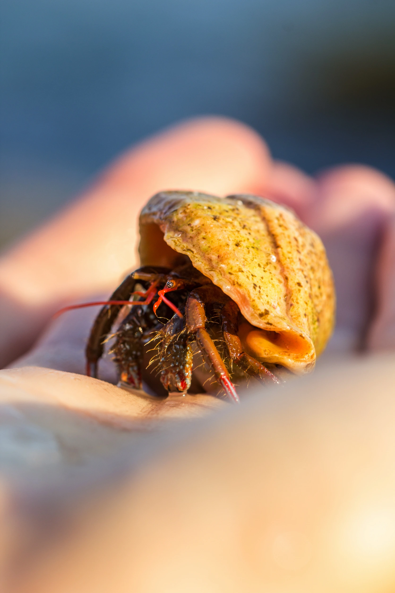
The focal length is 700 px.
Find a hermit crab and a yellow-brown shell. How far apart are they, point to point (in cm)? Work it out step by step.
Hermit crab: at (219, 294), depth ≈ 8.7 cm
Yellow-brown shell: at (249, 268), depth ≈ 8.2 cm
Difference across the image ≈ 0.5 cm
Depth difference = 8.7 - 8.2 = 0.5 cm
Distance = sqrt(difference across the image^2 + depth difference^2) = sqrt(0.5^2 + 0.5^2) = 0.7 cm
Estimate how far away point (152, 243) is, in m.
0.10
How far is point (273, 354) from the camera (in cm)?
8.3
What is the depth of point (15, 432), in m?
0.07
